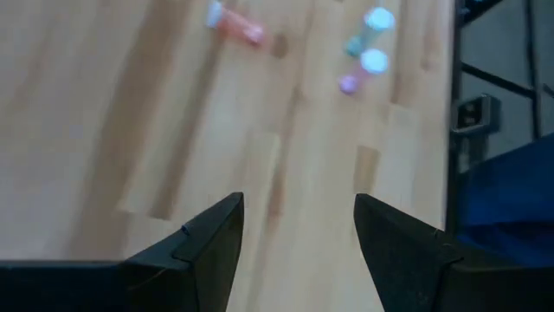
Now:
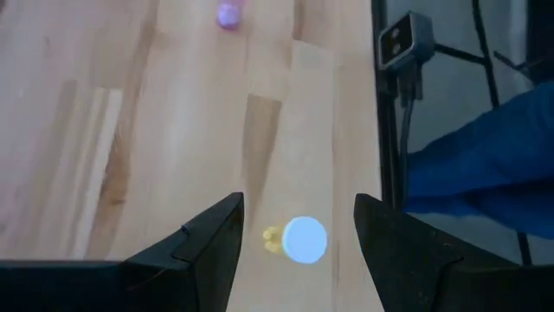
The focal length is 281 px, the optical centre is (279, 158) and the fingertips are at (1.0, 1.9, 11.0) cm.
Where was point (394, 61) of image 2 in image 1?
[466, 130]
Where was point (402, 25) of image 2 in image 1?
[475, 104]
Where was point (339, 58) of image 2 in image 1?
[421, 117]
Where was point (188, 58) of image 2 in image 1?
[320, 115]
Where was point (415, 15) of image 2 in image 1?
[488, 98]
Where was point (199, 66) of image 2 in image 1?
[327, 121]
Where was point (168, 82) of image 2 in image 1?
[307, 132]
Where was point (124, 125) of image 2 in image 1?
[280, 160]
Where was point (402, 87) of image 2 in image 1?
[470, 148]
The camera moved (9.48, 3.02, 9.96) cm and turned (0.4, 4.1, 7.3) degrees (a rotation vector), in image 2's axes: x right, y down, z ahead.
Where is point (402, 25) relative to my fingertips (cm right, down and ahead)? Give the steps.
In image 1: (475, 104)
Lens distortion: small
With the camera's turn undone = (475, 104) rotated by (-0.4, -4.1, -7.3) degrees = (438, 86)
Disparity in y = 86 - 25 = 61 px
Pixels from centre = 86 - 158 = -72 px
Depth = (focal length * move down - pixels from centre * move ahead) / disparity = (281 * 3.02 - (-72) * 9.96) / 61 = (848.62 - (-717.12)) / 61 = 1565.74 / 61 = 25.7 cm
Right of the camera ~ 11.4 cm
Down from the camera ~ -12.3 cm
Offset = (right, down, depth) - fingertips = (11.4, -12.3, 25.7) - (1.0, 1.9, 11.0) = (10.4, -14.2, 14.7) cm
Between the fingers? no
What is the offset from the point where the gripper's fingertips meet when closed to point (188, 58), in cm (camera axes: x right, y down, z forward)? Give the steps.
In image 1: (320, 115)
Lens distortion: small
With the camera's turn undone = (320, 115) rotated by (-0.4, -4.1, -7.3) degrees = (294, 114)
Disparity in x = 294 - 188 = 106 px
Pixels from centre = 294 - 279 = 15 px
Depth = (focal length * move right - pixels from centre * move ahead) / disparity = (281 * 9.48 - 15 * 9.96) / 106 = (2663.88 - 149.4) / 106 = 2514.48 / 106 = 23.7 cm
Right of the camera = (x - centre x) * depth / focal length = (188 - 279) * 23.7 / 281 = -7.7 cm
Down from the camera = (y - centre y) * depth / focal length = (58 - 158) * 23.7 / 281 = -8.4 cm
Offset = (right, down, depth) - fingertips = (-7.7, -8.4, 23.7) - (1.0, 1.9, 11.0) = (-8.7, -10.3, 12.7) cm
Between the fingers? no
